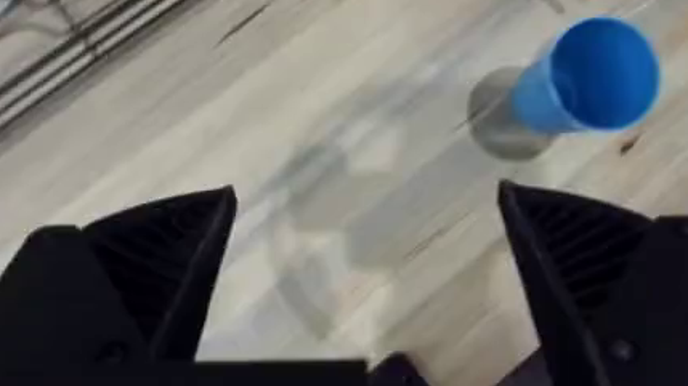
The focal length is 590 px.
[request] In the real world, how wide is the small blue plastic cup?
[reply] Looks like 9.3 cm.
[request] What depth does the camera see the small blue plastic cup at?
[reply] 45.9 cm, roughly.
